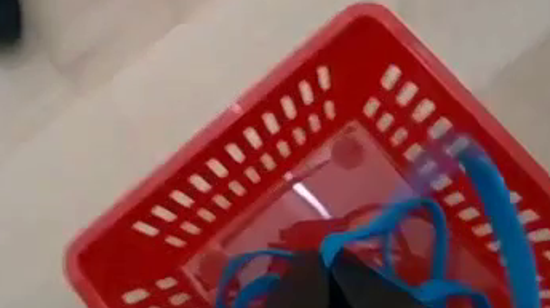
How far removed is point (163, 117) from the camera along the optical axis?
0.20m

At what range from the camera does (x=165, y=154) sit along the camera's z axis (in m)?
0.20

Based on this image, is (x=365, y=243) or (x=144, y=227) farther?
(x=365, y=243)

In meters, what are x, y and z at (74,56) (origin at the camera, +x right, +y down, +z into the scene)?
(-0.080, -0.039, 0.208)

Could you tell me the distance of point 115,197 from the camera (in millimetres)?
197

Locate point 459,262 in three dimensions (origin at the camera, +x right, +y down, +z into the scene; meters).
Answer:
(0.066, 0.039, 0.183)

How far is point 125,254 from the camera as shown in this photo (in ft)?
0.50

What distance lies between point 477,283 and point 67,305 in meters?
0.15

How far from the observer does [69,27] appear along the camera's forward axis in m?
0.21

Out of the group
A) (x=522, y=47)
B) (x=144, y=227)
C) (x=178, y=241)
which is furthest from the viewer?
(x=522, y=47)

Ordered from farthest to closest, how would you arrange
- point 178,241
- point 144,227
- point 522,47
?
1. point 522,47
2. point 178,241
3. point 144,227

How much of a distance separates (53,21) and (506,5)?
0.18 meters

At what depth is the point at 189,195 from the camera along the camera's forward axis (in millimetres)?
156

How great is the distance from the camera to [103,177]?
0.20 m

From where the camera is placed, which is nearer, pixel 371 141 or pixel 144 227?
pixel 144 227

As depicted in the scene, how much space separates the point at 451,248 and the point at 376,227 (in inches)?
1.12

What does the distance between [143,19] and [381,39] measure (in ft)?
0.35

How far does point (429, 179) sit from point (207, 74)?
93 mm

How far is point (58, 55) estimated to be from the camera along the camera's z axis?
0.685ft

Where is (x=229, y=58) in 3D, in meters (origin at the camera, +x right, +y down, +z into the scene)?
(-0.018, -0.037, 0.204)

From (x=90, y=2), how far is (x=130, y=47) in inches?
1.02

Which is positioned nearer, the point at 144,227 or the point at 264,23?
the point at 144,227

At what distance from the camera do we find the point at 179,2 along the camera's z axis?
0.21 meters
